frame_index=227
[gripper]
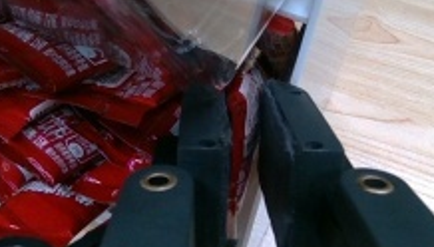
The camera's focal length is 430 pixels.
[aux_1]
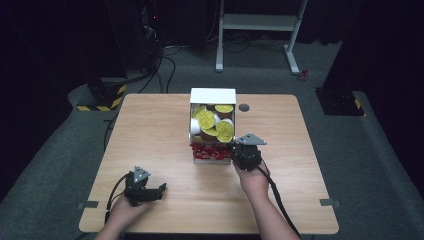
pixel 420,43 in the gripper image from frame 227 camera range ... 278 millimeters
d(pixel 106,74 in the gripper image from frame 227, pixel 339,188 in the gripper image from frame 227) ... 56 millimeters
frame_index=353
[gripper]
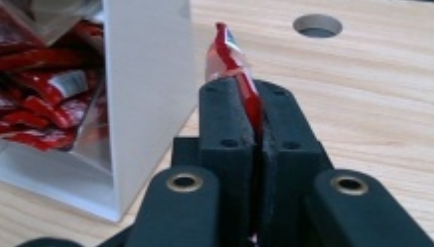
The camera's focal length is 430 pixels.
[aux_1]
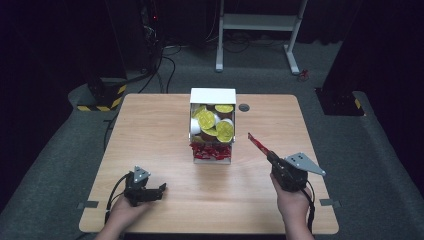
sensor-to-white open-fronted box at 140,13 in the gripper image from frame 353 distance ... 238 millimeters
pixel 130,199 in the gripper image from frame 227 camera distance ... 67 millimeters
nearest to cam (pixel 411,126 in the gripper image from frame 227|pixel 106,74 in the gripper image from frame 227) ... pixel 106,74 in the gripper image from frame 227
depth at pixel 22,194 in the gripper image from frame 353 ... 297 millimeters
